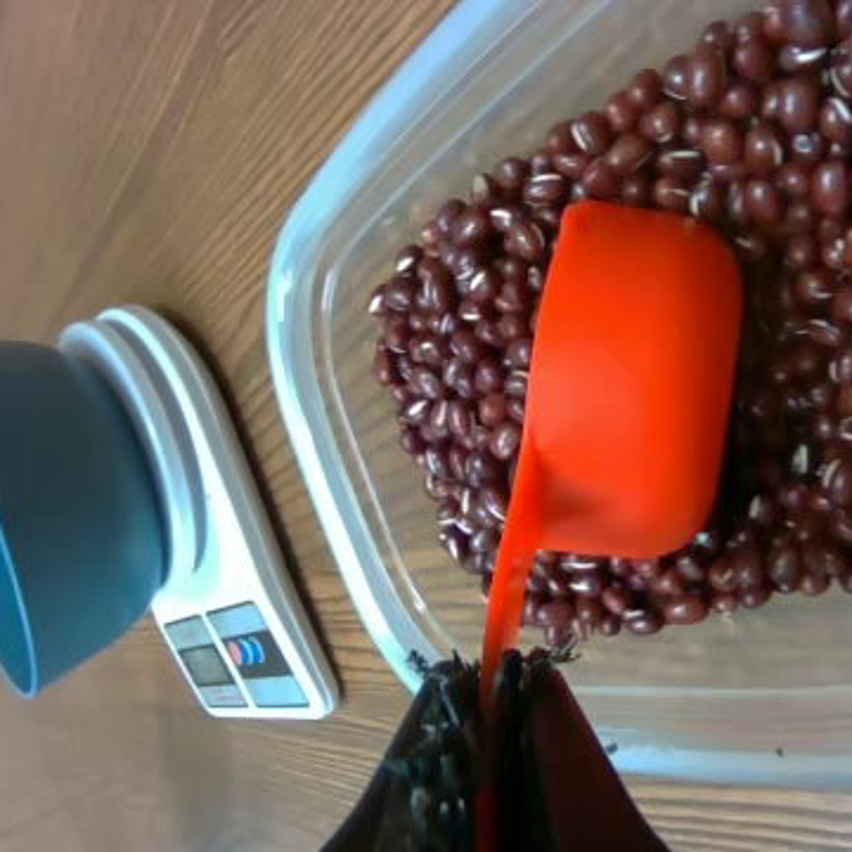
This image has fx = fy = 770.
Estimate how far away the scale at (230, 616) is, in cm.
37.3
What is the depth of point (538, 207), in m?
0.138
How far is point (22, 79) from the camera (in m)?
0.445
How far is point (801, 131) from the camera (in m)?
0.113
